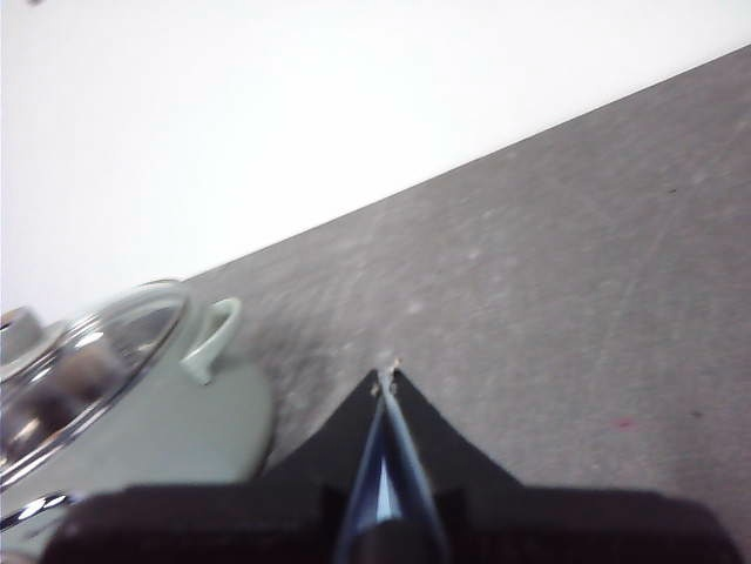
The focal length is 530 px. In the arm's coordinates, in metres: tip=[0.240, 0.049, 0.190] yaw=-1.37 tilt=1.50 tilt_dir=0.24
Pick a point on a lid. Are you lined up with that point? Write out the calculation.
Lid: pixel (59, 396)
Spot straight below the gripper: below the picture
Offset right in the picture ~ -0.352 m
Offset up in the picture ~ 0.269 m
Picture right, in the arm's axes = (cos(yaw), sin(yaw)) = (cos(-1.37), sin(-1.37)) = (0.199, -0.980)
Picture up, in the arm's axes = (-sin(yaw), cos(yaw)) = (0.980, 0.199)
Move = offset right * picture right + offset up * picture up = -0.352 * (0.199, -0.980) + 0.269 * (0.980, 0.199) = (0.194, 0.398) m
New position = tip + move = (0.240, 0.049) + (0.194, 0.398) = (0.434, 0.447) m
Distance to move = sqrt(0.194**2 + 0.398**2) = 0.443 m
Lined up (within 0.02 m)? 0.443 >= 0.02, so no
